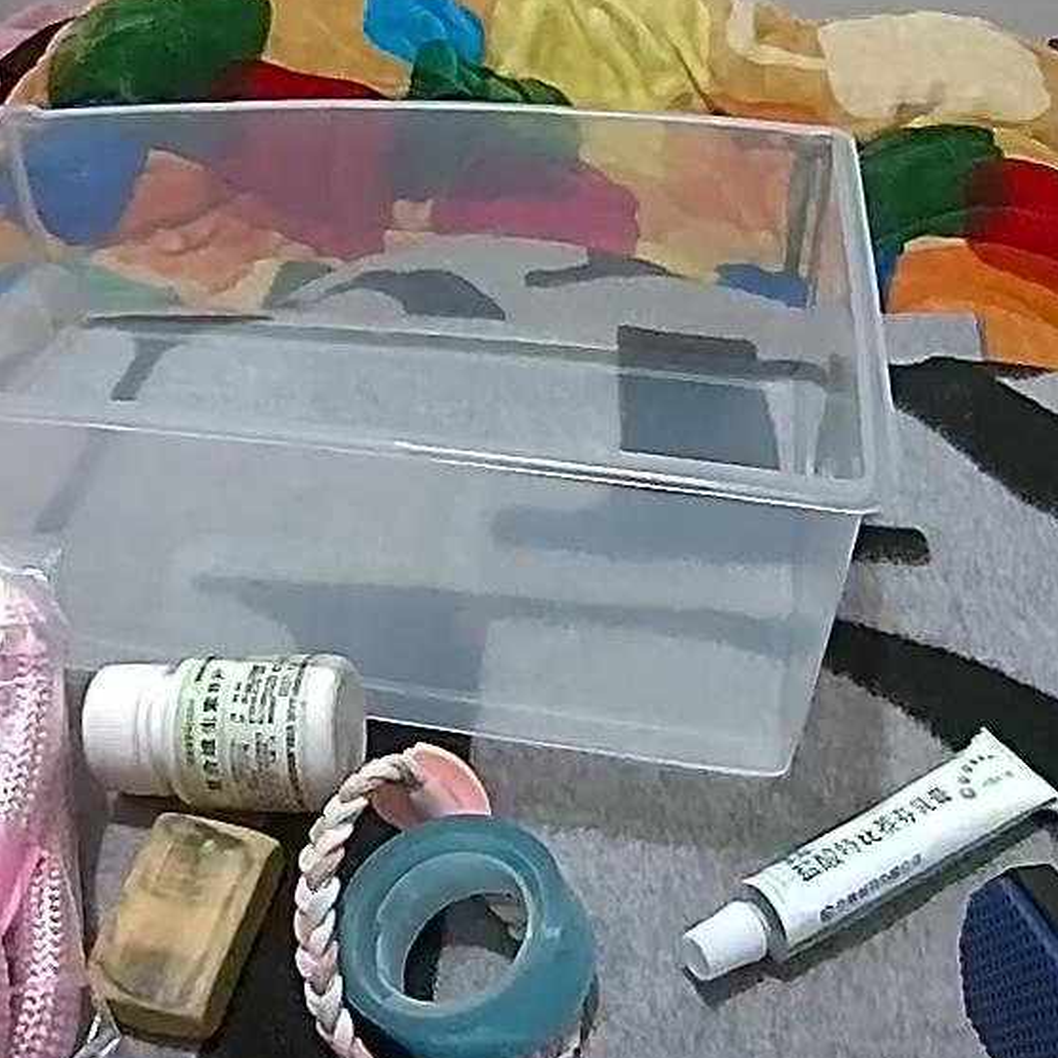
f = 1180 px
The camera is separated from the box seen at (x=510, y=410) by 31.6 centimeters.
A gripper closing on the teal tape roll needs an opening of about 3.8 centimeters.
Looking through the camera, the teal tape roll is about 18.7 centimeters away.
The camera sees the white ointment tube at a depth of 19.7 centimeters.
